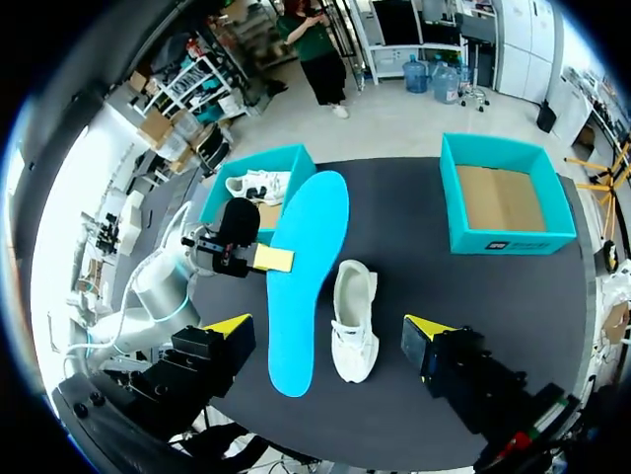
**Question:** In terms of depth, which comes first from the camera: the surface at [166, 136] or the surface at [224, 86]?
[A] the surface at [166, 136]
[B] the surface at [224, 86]
**Answer:** [A] the surface at [166, 136]

**Question:** Report the depth value at the surface at [297, 185].
[A] 0.57 metres
[B] 0.94 metres
**Answer:** [A] 0.57 metres

**Question:** How long would a straight line from the surface at [156, 197] to the surface at [297, 185] be?
[A] 0.82 metres
[B] 1.57 metres
**Answer:** [B] 1.57 metres

**Question:** Which is farther away in this picture, the surface at [156, 197] or the surface at [383, 78]?
[A] the surface at [156, 197]
[B] the surface at [383, 78]
**Answer:** [B] the surface at [383, 78]

**Question:** Estimate the distance from the camera to the surface at [350, 105].
[A] 1.29 metres
[B] 2.00 metres
**Answer:** [B] 2.00 metres

**Question:** How much distance separates the camera from the surface at [286, 127]?
[A] 0.22 metres
[B] 0.47 metres
[C] 1.02 metres
[D] 2.20 metres
**Answer:** [D] 2.20 metres

**Question:** What's the 3D distance the surface at [350, 105] to the surface at [383, 78]?
[A] 0.74 metres
[B] 0.43 metres
[C] 0.14 metres
[D] 0.25 metres
**Answer:** [A] 0.74 metres

